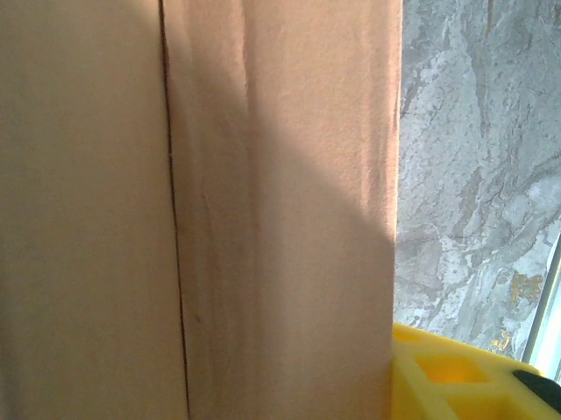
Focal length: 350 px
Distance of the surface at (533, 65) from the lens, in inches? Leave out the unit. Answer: 6
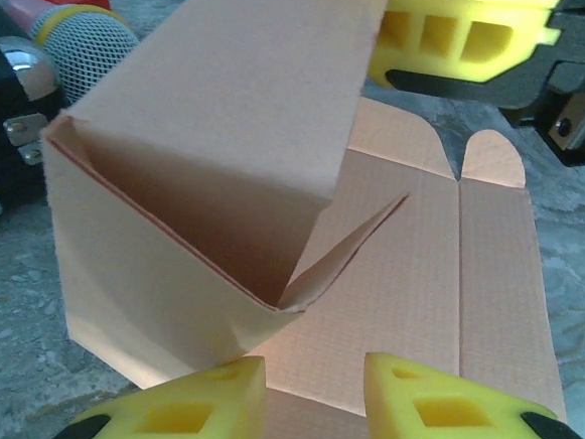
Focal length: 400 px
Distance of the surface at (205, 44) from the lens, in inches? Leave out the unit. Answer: 3
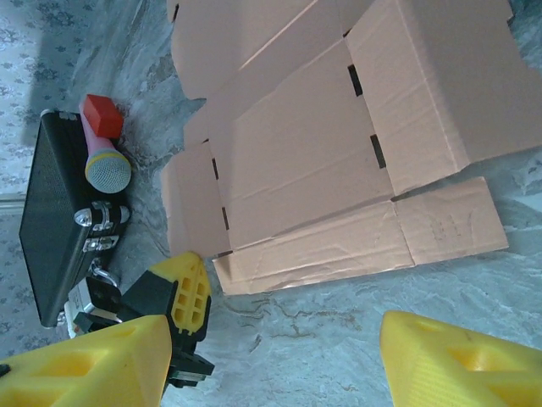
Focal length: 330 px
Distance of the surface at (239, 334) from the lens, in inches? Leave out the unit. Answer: 12
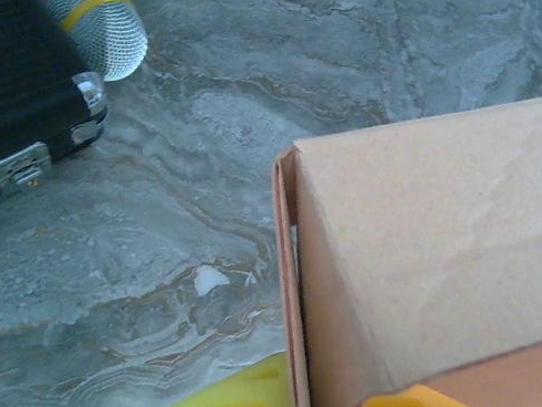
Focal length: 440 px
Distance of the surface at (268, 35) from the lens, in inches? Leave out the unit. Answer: 14
